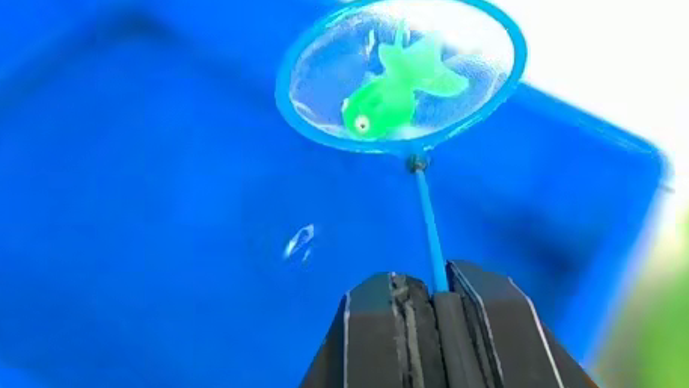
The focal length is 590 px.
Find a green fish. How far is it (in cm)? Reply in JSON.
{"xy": [380, 107], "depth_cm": 17.8}
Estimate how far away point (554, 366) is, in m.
0.065
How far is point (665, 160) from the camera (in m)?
0.203
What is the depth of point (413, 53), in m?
0.180
